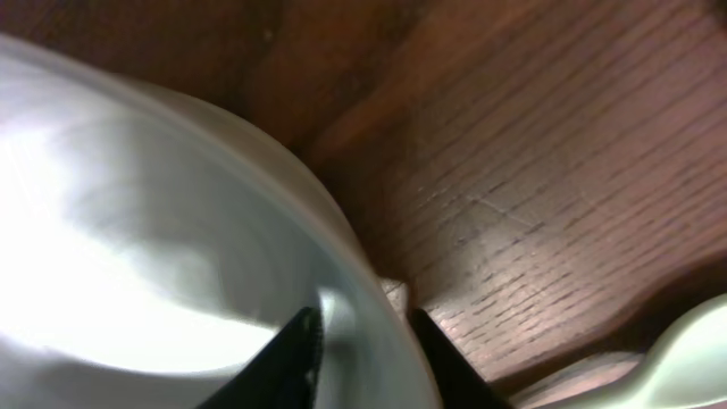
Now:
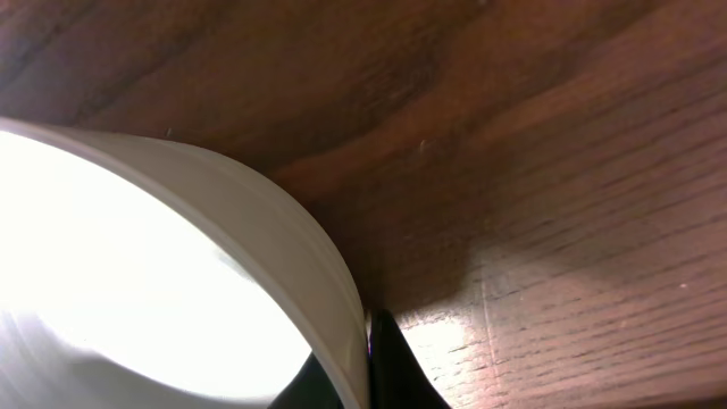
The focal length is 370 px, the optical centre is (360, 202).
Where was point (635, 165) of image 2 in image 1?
[457, 156]
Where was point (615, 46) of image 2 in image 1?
[402, 54]
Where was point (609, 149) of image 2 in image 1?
[429, 147]
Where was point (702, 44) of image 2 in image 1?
[476, 40]
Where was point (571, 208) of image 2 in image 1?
[414, 206]
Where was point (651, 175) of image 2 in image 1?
[473, 162]
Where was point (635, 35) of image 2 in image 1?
[416, 41]
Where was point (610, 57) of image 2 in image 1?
[401, 64]
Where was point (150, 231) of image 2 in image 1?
[26, 311]
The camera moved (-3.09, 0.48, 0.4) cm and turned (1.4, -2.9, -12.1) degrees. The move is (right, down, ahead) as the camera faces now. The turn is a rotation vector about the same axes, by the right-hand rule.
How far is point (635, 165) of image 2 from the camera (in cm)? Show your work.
Same point in image 1: (457, 156)
Lens distortion: small
Without the rotation = (457, 156) rotated by (-1.4, 2.9, 12.1) degrees = (484, 188)
Parallax in x = 484 − 635 = -151 px
Pixels from centre = 484 − 360 = 124 px
Depth = (focal length × move right − pixels from centre × move ahead) ÷ parallax = (370 × (-3.09) − 124 × 0.4) ÷ (-151) = (-1143.3 − 49.6) ÷ (-151) = -1192.9 ÷ (-151) = 7.9 cm
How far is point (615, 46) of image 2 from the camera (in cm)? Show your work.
Same point in image 1: (402, 54)
Lens distortion: small
Without the rotation = (402, 54) rotated by (-1.4, 2.9, 12.1) degrees = (450, 77)
Parallax in x = 450 − 615 = -165 px
Pixels from centre = 450 − 360 = 90 px
Depth = (focal length × move right − pixels from centre × move ahead) ÷ parallax = (370 × (-3.09) − 90 × 0.4) ÷ (-165) = (-1143.3 − 36) ÷ (-165) = -1179.3 ÷ (-165) = 7.1 cm
